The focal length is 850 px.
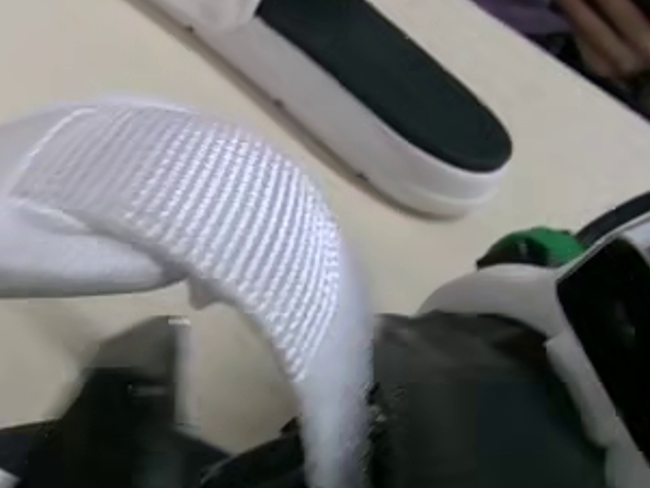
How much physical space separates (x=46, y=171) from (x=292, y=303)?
0.97 inches

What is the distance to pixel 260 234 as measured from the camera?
0.077 meters

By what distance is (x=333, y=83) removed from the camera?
337 millimetres

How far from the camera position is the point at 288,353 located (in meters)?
0.075

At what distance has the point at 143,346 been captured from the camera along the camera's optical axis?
0.085 m

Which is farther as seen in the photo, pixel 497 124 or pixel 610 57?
pixel 610 57

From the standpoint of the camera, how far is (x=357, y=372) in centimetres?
8.5

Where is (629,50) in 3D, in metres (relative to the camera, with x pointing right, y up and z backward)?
(0.266, 0.170, -0.803)

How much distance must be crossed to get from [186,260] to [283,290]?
0.036 feet

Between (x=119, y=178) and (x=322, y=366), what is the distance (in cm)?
2.5

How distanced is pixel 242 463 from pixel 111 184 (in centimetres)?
9.5

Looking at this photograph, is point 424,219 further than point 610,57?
No

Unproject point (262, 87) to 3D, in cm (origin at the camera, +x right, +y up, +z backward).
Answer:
(-2.6, 6.3, -34.9)

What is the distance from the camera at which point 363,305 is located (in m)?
0.091

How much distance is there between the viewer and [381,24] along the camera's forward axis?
400 millimetres

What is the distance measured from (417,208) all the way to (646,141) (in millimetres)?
284

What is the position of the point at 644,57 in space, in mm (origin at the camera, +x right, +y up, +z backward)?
(280, 165, -806)

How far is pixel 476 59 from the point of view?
51.3 centimetres

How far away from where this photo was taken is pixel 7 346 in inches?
7.84
